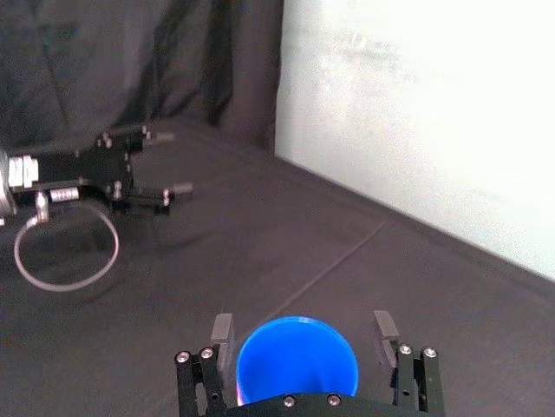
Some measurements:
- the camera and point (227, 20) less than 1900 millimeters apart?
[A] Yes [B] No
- A
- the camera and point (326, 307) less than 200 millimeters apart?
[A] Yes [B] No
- B
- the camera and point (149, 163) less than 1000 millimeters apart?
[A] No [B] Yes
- B
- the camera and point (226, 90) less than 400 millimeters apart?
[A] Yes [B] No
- B
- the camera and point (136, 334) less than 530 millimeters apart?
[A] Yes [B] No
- A
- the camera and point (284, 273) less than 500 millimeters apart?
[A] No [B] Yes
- B
